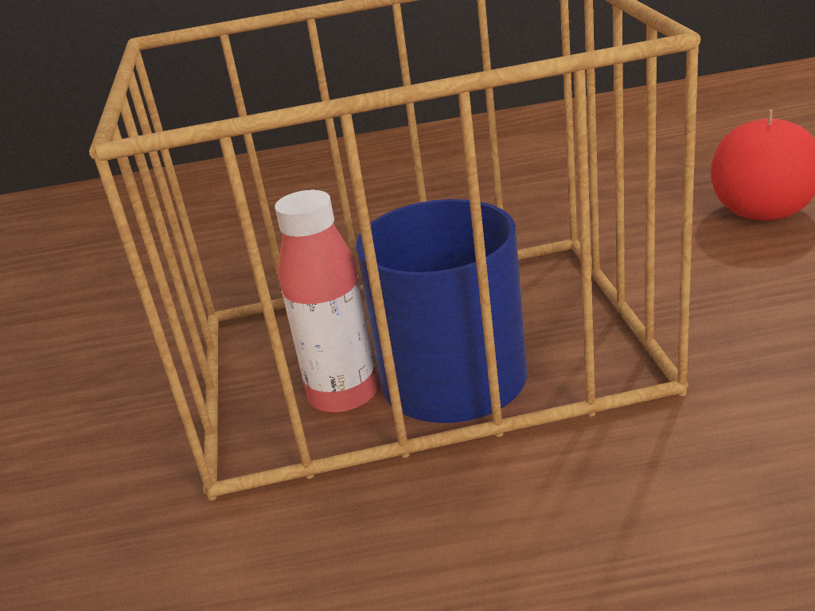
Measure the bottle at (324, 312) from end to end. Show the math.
True size ≈ 13.2 cm
Edges: (300, 191), (344, 411)
Size in pixels = sqrt((344 - 300)^2 + (411 - 191)^2) = 224 px
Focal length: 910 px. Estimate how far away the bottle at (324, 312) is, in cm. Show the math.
Distance = focal length * true size / size in pixels = 910 * 13.2 / 224 = 53.6 cm
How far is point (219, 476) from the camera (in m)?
0.50
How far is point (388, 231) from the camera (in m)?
0.53
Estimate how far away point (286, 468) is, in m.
0.48
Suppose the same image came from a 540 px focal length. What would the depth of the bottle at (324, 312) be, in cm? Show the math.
Distance = focal length * true size / size in pixels = 540 * 13.2 / 224 = 31.8 cm
